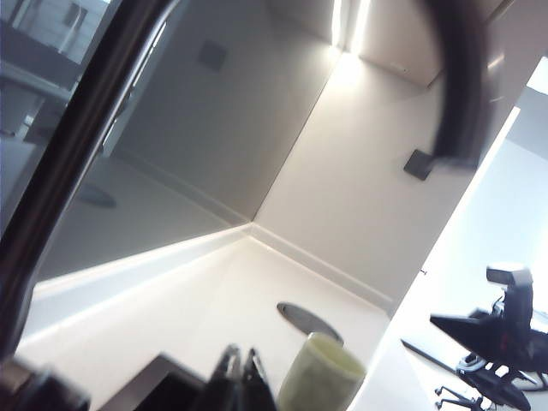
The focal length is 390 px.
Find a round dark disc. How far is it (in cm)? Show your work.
Location: (308, 321)
Opposite edges: (276, 305), (344, 342)
Apparent size = √((344 - 276)² + (342 - 305)²) = 77 px
Real size ≈ 16.9 cm
Distance = focal length · real size / apparent size = 390 · 16.9 / 77 = 85.6 cm
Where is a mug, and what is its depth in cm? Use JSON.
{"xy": [321, 377], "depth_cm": 46.8}
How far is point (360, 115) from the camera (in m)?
1.37
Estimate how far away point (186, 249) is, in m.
0.77
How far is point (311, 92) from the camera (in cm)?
124.9
